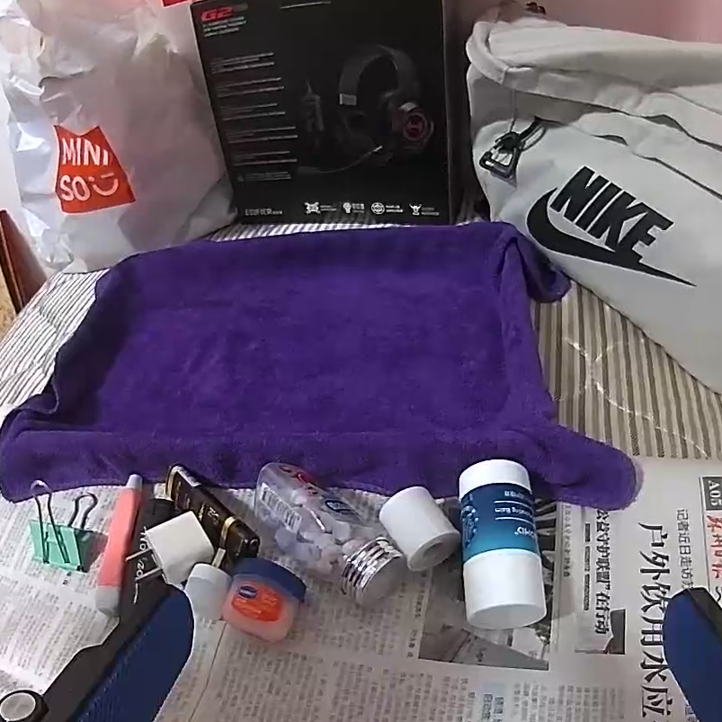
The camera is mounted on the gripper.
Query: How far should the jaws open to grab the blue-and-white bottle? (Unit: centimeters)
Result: approx. 3.5 centimetres
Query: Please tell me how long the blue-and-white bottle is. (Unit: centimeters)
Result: approx. 8.0 centimetres
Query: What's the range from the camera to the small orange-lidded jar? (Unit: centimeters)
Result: approx. 24.0 centimetres
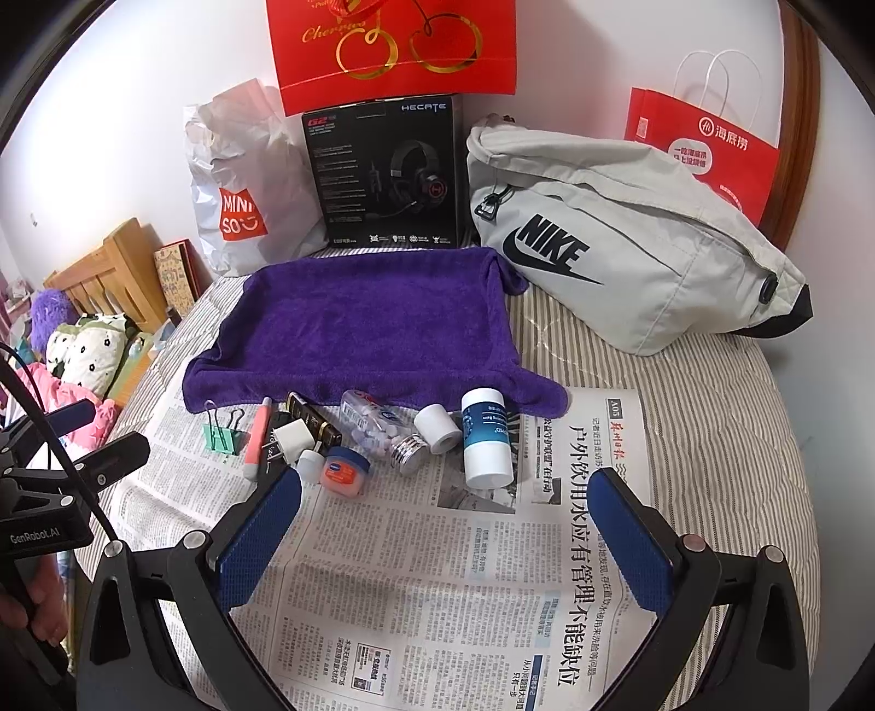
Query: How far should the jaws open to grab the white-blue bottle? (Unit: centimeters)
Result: approx. 3.5 centimetres
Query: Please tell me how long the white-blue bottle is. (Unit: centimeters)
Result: approx. 7.9 centimetres
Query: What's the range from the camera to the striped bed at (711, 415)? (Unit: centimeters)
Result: approx. 26.9 centimetres
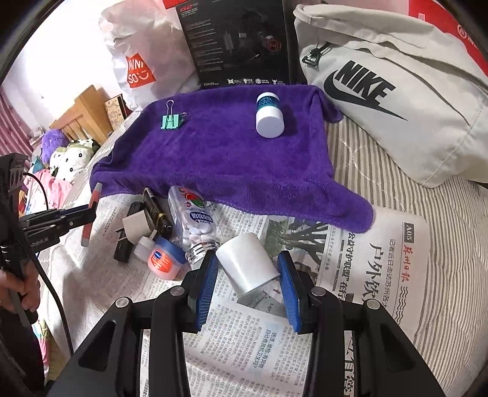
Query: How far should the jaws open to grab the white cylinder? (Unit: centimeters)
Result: approx. 2.7 centimetres
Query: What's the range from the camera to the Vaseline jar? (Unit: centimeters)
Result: approx. 15.5 centimetres
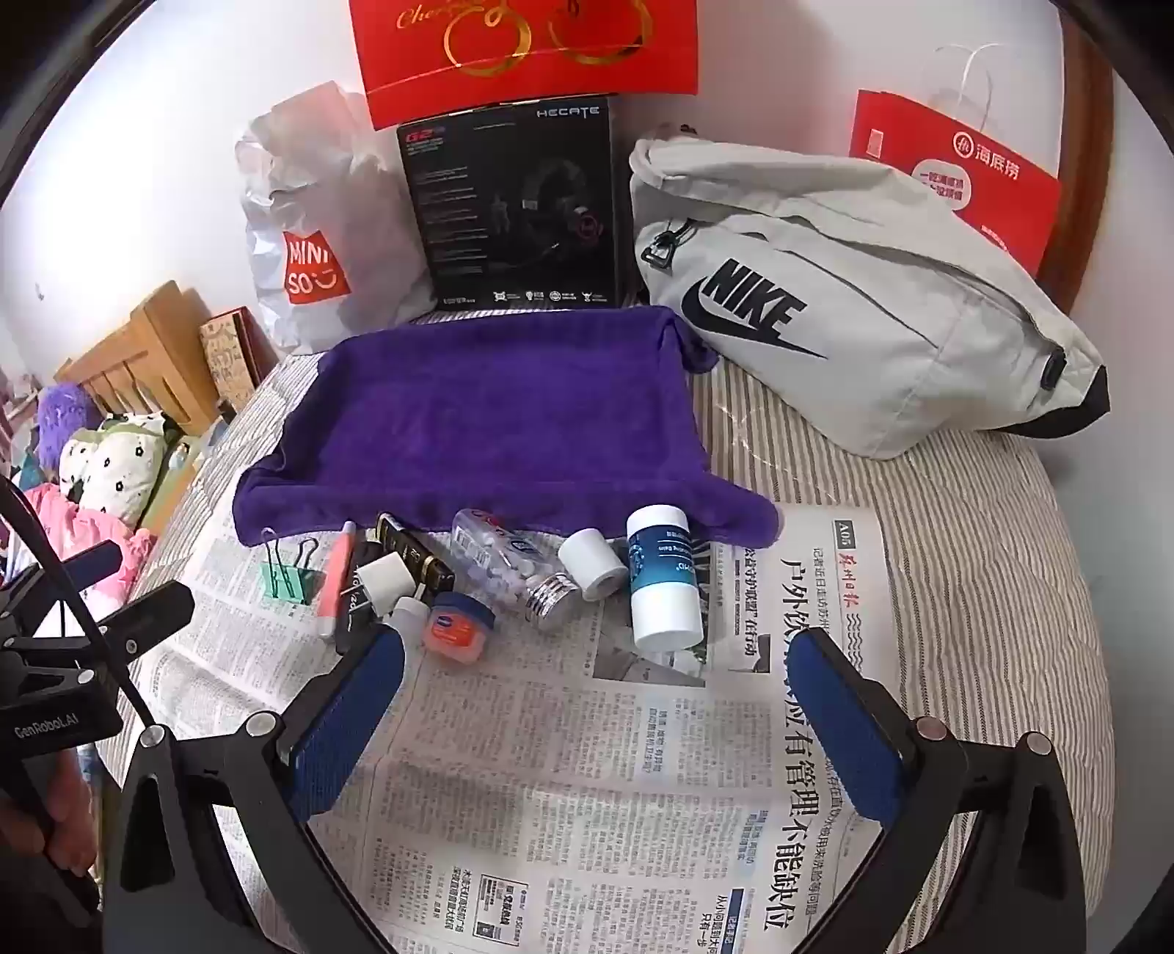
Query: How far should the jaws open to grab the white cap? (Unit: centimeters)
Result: approx. 2.7 centimetres
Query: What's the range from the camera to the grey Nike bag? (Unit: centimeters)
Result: approx. 24.2 centimetres
